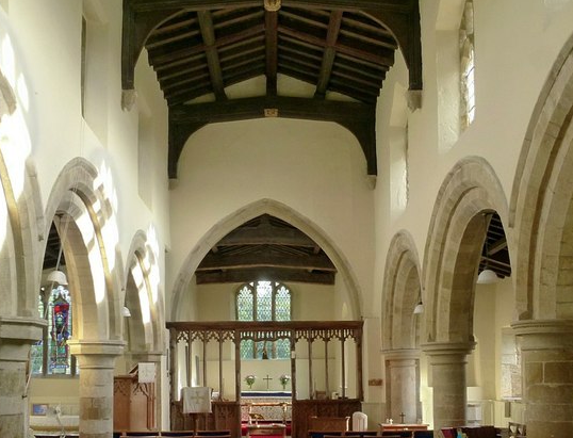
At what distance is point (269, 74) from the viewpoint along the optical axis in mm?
16215

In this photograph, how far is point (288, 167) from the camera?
56.1ft

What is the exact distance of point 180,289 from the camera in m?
16.8

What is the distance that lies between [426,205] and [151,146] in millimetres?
5420

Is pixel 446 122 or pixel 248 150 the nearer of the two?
pixel 446 122

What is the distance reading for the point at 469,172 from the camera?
939cm

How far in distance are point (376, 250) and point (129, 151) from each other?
19.4 feet

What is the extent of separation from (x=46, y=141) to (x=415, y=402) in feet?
29.9

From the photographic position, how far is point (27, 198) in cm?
746

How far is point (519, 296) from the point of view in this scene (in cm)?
737

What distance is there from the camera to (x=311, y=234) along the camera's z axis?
1717cm

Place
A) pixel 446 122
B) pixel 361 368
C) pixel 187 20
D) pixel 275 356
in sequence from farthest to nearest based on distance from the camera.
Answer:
pixel 275 356 > pixel 361 368 > pixel 187 20 > pixel 446 122

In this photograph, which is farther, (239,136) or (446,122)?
(239,136)

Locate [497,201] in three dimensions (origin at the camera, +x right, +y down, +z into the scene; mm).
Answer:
(2127, -170, 8492)

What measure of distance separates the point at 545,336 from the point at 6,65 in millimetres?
5077

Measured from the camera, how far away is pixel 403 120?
48.2ft

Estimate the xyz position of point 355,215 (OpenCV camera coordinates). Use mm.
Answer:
(1379, -62, 16898)

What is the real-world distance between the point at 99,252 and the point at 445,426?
16.6 ft

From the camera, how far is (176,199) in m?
17.0

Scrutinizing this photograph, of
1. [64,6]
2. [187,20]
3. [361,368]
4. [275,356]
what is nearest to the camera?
[64,6]

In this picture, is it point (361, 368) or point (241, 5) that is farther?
point (361, 368)

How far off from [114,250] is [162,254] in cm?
469

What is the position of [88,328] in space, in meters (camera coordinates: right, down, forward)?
(-2.56, 1.42, 10.77)
